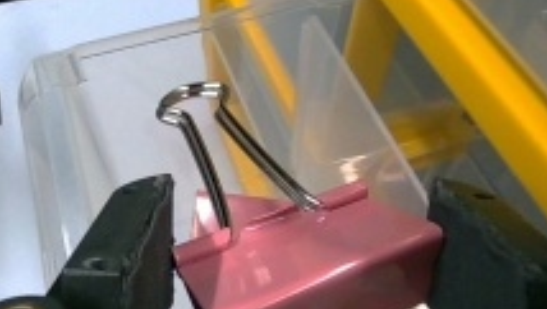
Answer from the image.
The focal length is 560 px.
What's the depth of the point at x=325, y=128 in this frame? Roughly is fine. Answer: Somewhere near 17 cm.
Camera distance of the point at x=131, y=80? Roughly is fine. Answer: Close to 15 cm.
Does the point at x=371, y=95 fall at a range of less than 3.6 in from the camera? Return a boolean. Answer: False
